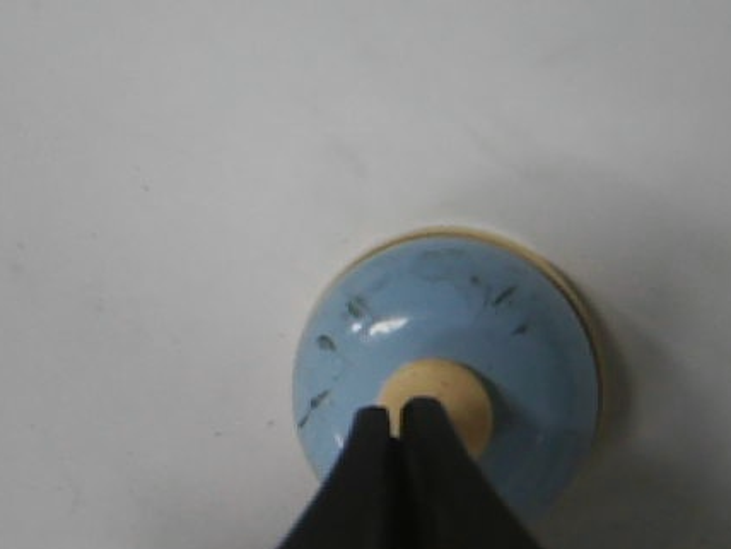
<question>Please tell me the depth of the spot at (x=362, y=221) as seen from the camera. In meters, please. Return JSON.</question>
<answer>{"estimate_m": 0.18}</answer>
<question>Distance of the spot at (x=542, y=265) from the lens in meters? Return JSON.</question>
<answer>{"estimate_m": 0.18}</answer>
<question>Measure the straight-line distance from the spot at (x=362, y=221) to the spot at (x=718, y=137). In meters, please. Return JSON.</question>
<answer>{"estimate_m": 0.08}</answer>
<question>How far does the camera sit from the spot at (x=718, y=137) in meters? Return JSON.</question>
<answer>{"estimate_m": 0.17}</answer>
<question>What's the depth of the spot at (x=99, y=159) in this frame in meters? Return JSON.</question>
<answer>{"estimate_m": 0.19}</answer>
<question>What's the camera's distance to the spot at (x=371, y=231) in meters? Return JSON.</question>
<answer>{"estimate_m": 0.18}</answer>
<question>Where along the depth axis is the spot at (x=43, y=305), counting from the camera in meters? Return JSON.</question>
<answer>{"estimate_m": 0.20}</answer>
